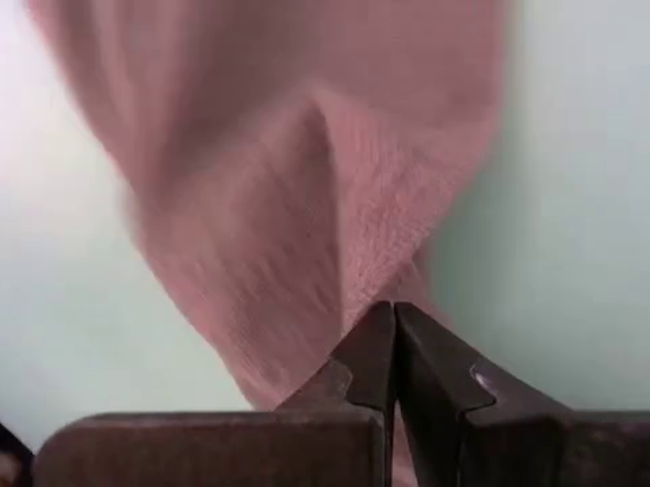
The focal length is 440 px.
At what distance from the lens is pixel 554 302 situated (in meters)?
0.16

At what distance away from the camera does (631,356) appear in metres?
0.15

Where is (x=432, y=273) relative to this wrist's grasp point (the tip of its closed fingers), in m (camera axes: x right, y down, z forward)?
(0.027, -0.008, 0.067)

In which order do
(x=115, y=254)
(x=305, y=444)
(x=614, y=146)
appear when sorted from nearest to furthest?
(x=305, y=444) → (x=614, y=146) → (x=115, y=254)

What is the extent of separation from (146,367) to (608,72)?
25.2 cm

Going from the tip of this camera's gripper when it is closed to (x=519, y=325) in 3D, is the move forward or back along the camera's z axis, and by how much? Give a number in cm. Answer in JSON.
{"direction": "forward", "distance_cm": 5.6}

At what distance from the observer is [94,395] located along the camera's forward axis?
0.26 metres

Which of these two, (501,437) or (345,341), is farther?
(345,341)

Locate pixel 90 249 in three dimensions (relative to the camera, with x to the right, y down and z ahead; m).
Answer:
(-0.133, 0.004, 0.255)

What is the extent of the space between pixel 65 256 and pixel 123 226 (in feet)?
0.17

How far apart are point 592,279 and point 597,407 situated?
0.05 meters

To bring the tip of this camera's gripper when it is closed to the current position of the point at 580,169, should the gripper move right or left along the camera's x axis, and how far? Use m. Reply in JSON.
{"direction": "right", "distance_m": 0.077}

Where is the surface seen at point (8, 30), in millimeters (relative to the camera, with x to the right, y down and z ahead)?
(-194, -131, 280)

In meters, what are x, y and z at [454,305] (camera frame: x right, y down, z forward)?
(0.052, 0.025, 0.174)

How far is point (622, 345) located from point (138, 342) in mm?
228

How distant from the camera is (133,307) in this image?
24.3cm

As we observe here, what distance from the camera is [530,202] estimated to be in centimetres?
16.2

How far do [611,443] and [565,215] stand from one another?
0.14 m

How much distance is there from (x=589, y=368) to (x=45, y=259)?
0.958 ft

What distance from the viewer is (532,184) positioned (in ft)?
0.53

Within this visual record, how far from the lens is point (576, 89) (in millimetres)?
155

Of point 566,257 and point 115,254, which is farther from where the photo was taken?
point 115,254

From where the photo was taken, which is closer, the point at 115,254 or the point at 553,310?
the point at 553,310

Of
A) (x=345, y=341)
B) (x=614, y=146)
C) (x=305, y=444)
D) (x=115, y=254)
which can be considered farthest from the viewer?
(x=115, y=254)

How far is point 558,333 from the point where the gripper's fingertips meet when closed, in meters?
0.09

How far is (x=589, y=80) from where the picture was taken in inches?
6.05

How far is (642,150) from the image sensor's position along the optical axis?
5.80 inches
